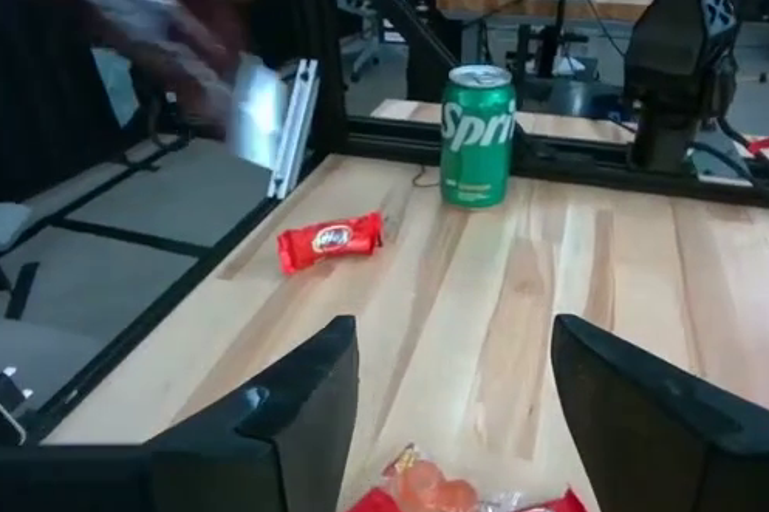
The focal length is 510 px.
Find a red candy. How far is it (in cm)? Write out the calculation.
Location: (342, 237)
Edges: (279, 254), (381, 229)
Span in the image = sqrt((381 - 279)**2 + (254 - 229)**2) = 105 px
True span ~ 8.7 cm
Distance = focal length * true span / span in the image = 510 * 8.7 / 105 = 42.3 cm
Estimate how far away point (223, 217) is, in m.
2.073
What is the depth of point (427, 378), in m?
0.325
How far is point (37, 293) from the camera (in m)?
1.702
